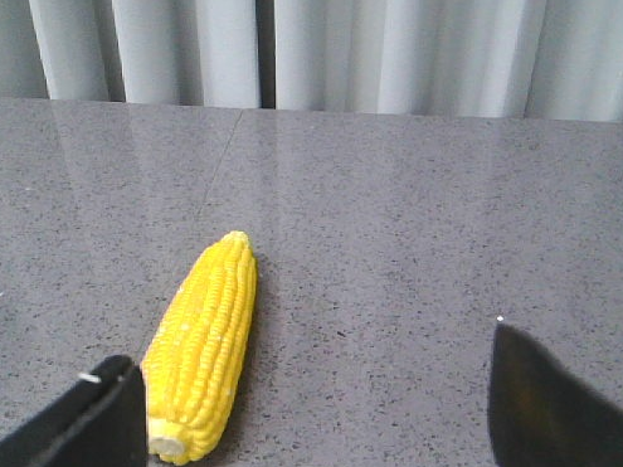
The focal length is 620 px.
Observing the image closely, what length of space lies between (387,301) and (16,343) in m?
0.239

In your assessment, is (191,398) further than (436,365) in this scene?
No

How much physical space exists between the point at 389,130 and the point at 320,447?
0.408 metres

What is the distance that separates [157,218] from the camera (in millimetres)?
510

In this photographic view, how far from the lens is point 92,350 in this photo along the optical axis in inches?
15.08

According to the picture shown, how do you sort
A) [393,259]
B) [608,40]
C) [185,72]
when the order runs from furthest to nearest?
1. [185,72]
2. [608,40]
3. [393,259]

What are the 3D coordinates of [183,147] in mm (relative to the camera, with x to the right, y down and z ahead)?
(-128, -86, 618)

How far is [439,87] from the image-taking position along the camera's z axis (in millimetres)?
691

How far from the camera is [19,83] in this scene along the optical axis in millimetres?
721

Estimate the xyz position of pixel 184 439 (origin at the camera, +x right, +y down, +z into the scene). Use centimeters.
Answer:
(-6.0, 9.8, 29.6)

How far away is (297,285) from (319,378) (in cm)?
8.8

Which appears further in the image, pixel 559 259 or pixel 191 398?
pixel 559 259

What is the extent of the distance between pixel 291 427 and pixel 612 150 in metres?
0.466

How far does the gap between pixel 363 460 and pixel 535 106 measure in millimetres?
508

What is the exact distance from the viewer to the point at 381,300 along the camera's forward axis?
0.428 metres

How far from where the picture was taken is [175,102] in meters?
0.725

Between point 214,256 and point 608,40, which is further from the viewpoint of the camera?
point 608,40

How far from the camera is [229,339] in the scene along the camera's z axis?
339 mm

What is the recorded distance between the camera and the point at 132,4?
651mm

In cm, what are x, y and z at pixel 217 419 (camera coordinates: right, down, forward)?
(-4.7, 9.2, 30.8)

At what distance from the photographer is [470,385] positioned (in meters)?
0.365

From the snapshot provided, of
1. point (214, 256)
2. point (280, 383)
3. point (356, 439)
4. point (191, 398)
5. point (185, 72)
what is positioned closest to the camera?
point (191, 398)

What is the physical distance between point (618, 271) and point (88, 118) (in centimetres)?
53.2
